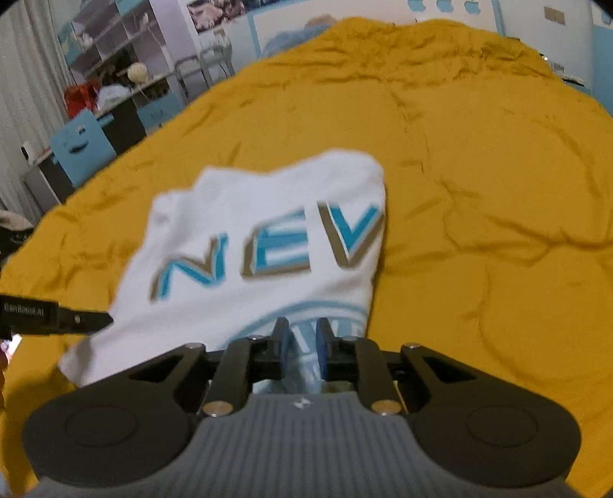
[INFO] which farther the cluttered desk at (115,87) vs the wrinkled bedspread at (479,192): cluttered desk
[INFO] pixel (355,73) depth value (meters): 0.764
[INFO] shallower of pixel (359,64) and pixel (133,60): pixel (359,64)
[INFO] depth diff pixel (282,43) - pixel (253,153) (meters): 0.628
[INFO] pixel (438,43) z-depth (meters): 0.801
[INFO] straight-line distance the wrinkled bedspread at (479,192) to pixel (438,43) (meters): 1.050
